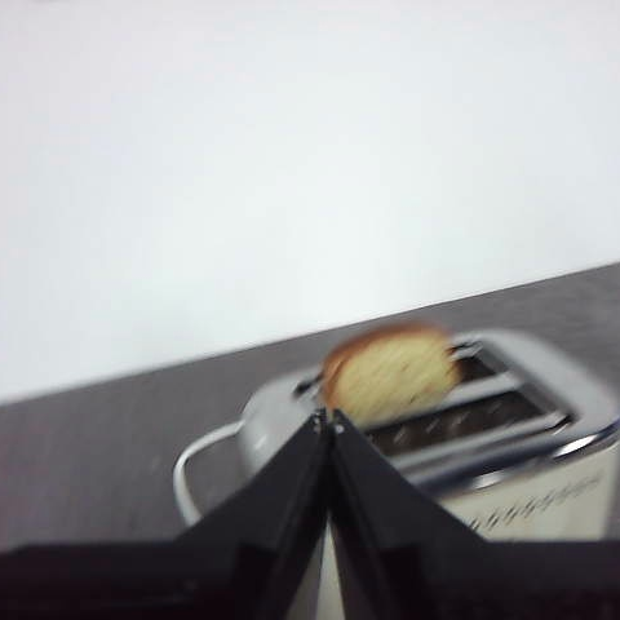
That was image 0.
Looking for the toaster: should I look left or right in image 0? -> right
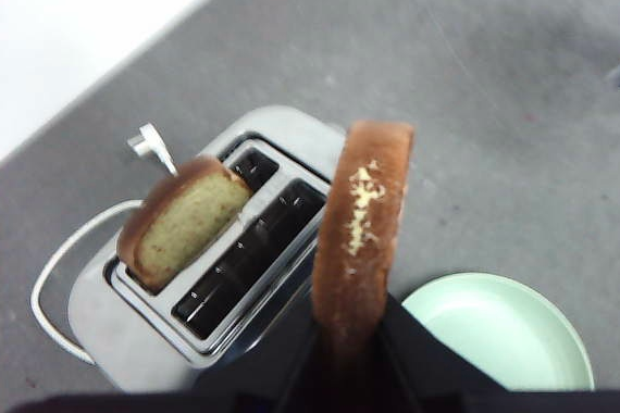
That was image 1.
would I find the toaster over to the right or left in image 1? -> left
